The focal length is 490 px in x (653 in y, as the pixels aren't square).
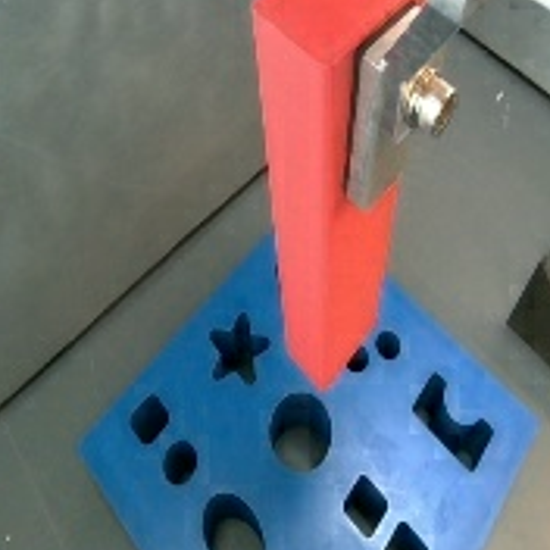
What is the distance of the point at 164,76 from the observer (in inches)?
17.60

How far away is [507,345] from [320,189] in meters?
0.345

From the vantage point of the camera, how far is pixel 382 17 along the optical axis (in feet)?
0.379

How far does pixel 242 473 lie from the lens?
0.333m

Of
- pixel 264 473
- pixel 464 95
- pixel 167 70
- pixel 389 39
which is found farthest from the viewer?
pixel 464 95

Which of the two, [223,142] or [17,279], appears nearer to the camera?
[17,279]

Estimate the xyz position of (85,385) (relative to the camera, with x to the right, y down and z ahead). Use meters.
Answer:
(-0.156, 0.068, 0.417)

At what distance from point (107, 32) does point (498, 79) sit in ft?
1.443

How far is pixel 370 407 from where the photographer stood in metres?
0.349

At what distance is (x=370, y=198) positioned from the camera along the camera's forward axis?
0.467 feet

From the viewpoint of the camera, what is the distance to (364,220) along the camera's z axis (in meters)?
0.168

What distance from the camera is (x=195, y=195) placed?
18.58 inches

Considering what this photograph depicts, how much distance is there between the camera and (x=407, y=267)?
0.458 m

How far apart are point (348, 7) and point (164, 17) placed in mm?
369

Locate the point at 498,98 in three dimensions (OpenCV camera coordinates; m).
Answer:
(0.263, -0.156, 0.553)

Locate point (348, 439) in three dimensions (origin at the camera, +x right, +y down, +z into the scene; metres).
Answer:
(0.051, 0.084, 0.340)

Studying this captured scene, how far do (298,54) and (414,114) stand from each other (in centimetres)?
3.0

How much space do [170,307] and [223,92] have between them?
0.542 ft

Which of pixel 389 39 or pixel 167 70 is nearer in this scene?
pixel 389 39

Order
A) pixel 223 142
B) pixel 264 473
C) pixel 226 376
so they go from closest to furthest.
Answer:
pixel 264 473 < pixel 226 376 < pixel 223 142

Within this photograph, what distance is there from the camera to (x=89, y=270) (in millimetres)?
429

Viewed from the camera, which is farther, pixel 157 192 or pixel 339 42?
pixel 157 192

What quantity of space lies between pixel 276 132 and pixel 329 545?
234 mm
